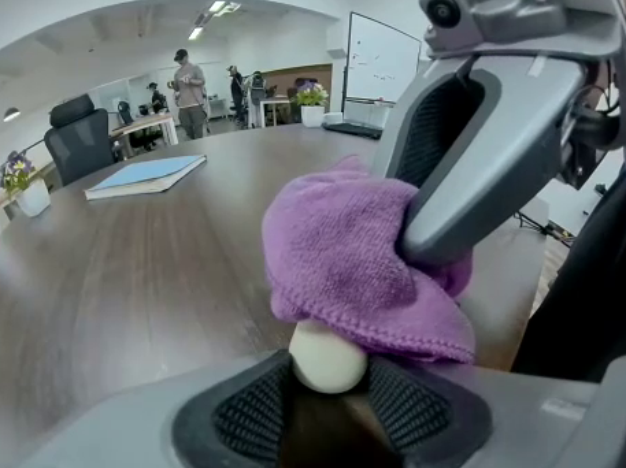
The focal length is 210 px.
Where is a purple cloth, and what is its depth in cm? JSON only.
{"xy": [333, 226], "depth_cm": 7.0}
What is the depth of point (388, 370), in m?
0.062
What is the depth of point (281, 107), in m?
3.750
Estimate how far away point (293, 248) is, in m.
0.070
